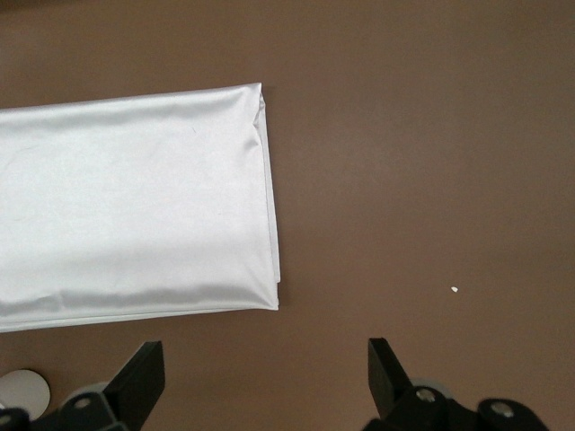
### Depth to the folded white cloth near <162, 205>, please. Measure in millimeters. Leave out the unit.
545

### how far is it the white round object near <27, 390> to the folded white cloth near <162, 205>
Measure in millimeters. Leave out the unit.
349

